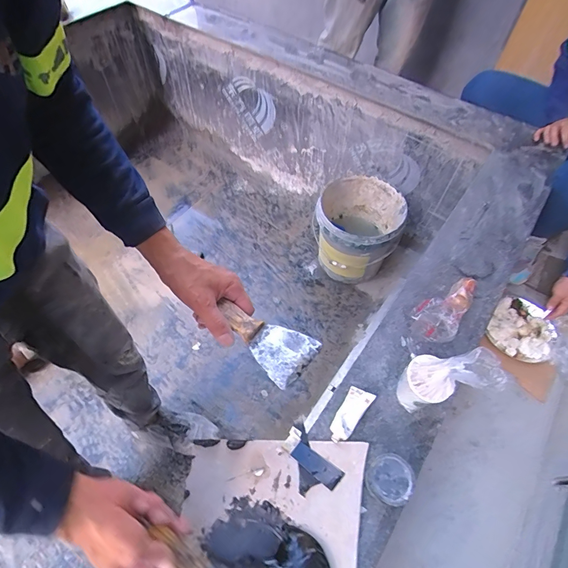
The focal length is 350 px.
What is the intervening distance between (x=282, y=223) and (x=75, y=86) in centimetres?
128.6

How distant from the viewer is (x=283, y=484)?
53.2 cm

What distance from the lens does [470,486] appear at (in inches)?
34.25

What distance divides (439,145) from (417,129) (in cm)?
8.9

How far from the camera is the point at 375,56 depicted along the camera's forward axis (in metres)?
1.316

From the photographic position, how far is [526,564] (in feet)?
2.445

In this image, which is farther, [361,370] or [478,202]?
[478,202]

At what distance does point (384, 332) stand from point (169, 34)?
1645 mm

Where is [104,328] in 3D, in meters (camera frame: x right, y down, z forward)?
(-0.330, 0.081, 0.649)

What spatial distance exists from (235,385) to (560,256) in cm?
121.3

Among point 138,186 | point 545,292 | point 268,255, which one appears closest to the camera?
point 138,186

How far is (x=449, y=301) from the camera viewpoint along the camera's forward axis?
0.685m

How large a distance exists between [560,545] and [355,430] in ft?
1.791

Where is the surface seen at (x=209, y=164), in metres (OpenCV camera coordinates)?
(-0.395, -0.630, 1.867)

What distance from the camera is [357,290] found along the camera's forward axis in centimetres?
144.5

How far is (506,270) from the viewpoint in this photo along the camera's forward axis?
77.9 centimetres

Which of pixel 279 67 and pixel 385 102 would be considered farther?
pixel 279 67

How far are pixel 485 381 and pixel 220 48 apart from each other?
1.564 metres

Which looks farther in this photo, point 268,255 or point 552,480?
point 268,255

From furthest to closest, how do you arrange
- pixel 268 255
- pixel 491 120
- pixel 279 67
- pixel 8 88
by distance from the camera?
pixel 268 255, pixel 279 67, pixel 491 120, pixel 8 88

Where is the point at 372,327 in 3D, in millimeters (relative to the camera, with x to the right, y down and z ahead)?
(329, 160, 1311)

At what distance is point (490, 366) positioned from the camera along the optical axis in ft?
1.526

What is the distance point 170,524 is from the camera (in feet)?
1.499
